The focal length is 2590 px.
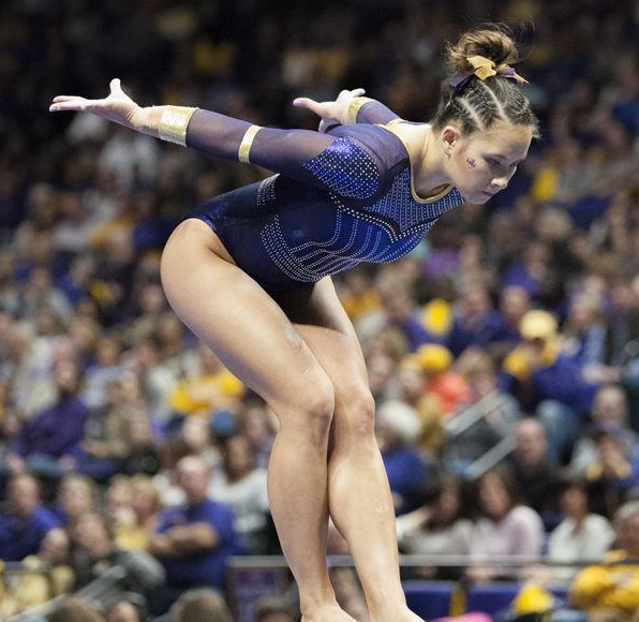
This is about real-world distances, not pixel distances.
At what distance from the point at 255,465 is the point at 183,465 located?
1112mm

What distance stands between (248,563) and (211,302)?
17.2ft

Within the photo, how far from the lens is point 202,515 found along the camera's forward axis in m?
13.2

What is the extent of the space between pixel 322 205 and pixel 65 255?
52.0 feet

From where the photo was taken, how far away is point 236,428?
1517 centimetres

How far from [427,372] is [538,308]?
1425 millimetres

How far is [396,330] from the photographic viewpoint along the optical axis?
16313mm

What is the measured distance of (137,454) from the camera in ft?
52.6

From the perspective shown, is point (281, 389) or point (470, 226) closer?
point (281, 389)

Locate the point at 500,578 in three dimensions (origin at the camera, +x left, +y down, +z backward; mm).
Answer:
(-802, 1188, -11503)

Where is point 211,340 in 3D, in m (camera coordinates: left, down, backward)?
(0.28, 0.08, -6.82)

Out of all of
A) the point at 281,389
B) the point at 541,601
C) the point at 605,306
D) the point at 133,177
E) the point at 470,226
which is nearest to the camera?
the point at 281,389

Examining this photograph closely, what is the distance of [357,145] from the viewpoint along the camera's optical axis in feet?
21.1

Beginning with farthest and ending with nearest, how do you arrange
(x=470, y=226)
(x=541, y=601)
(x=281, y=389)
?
(x=470, y=226) > (x=541, y=601) > (x=281, y=389)

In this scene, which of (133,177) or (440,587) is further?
(133,177)

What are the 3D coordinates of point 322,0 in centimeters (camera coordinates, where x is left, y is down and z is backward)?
(-3, -326, -2715)

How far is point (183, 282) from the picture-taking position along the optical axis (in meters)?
6.94

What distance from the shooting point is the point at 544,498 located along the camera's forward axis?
1339cm

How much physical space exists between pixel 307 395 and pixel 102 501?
896 centimetres

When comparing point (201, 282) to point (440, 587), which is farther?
point (440, 587)

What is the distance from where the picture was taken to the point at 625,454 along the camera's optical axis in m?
13.3

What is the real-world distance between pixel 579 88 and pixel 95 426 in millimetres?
5606

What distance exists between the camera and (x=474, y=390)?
15.4 metres
